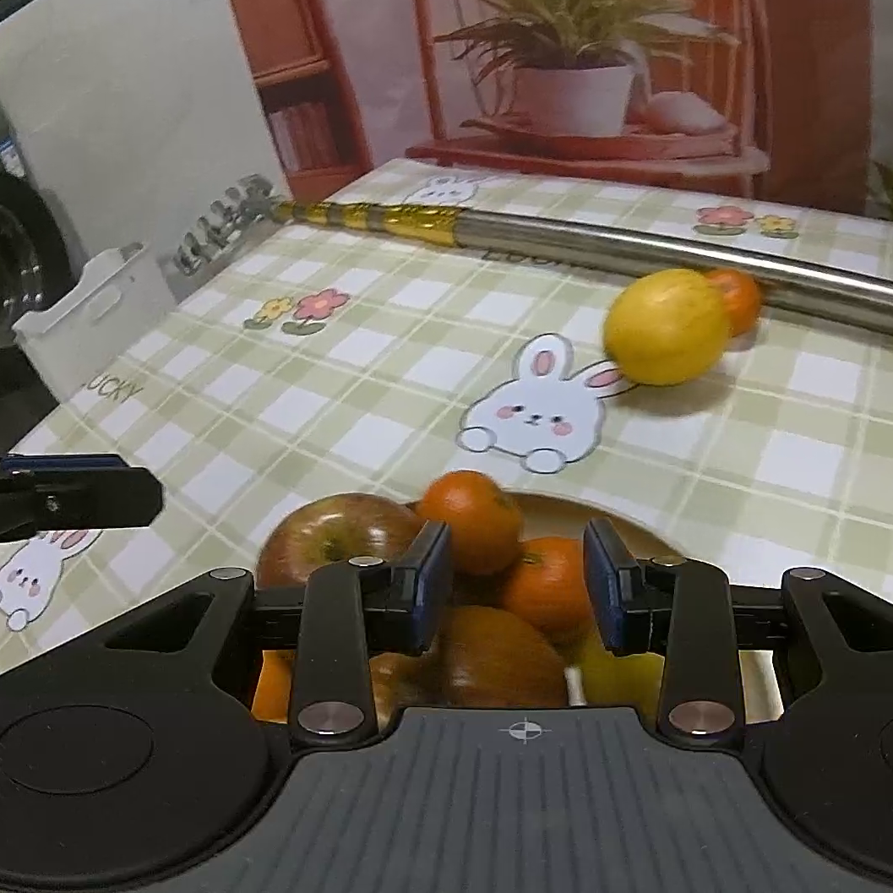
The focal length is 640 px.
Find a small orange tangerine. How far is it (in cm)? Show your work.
Location: (737, 300)
Opposite edges: (727, 270), (753, 329)
Size in pixels = sqrt((753 - 727)^2 + (329 - 270)^2) = 64 px
True size: about 3.5 cm
Distance from the camera = focal length * true size / size in pixels = 640 * 3.5 / 64 = 35.0 cm
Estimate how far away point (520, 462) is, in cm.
29.3
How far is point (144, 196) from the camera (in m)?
1.271
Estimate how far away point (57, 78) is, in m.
1.052
